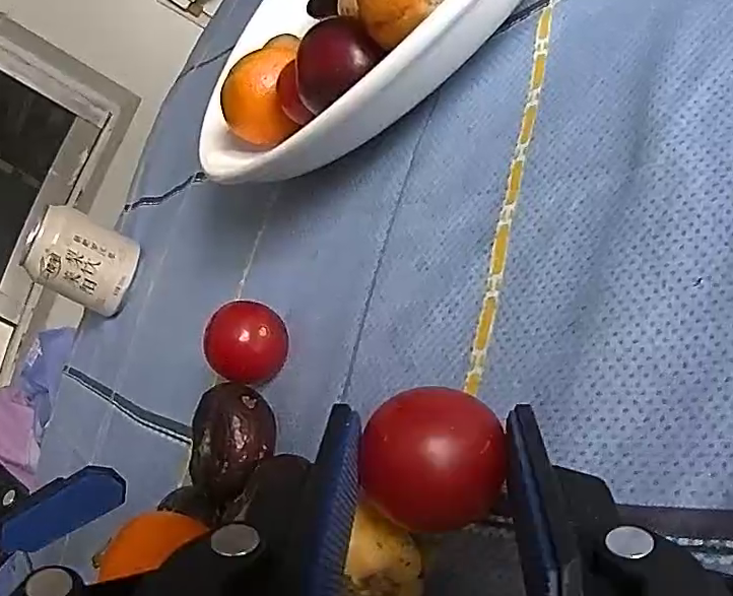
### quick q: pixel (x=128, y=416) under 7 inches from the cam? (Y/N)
N

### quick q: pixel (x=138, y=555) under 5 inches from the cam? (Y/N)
N

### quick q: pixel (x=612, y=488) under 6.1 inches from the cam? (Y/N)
Y

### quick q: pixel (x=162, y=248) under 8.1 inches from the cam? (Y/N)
N

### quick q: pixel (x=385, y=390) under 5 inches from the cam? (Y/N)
N

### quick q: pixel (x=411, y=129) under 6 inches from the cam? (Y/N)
N

